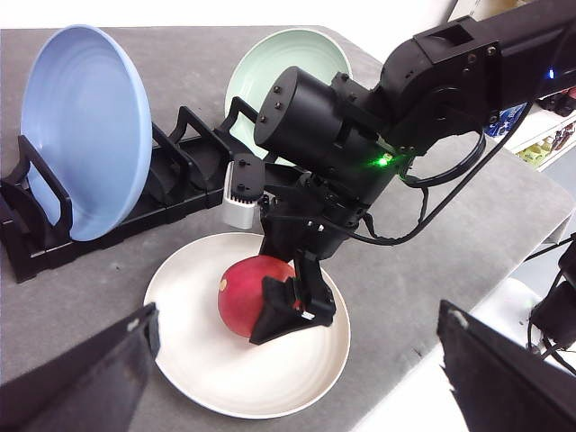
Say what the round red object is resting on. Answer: The round red object is resting on a white plate.
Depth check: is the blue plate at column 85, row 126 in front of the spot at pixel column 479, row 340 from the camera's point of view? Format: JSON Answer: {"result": false}
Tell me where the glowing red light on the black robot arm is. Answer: The glowing light near the arm's wrist is green, not red.
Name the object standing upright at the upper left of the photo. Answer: A light blue plate
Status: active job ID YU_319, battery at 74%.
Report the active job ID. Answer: The active job ID is YU_319.
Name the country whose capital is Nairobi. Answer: Kenya
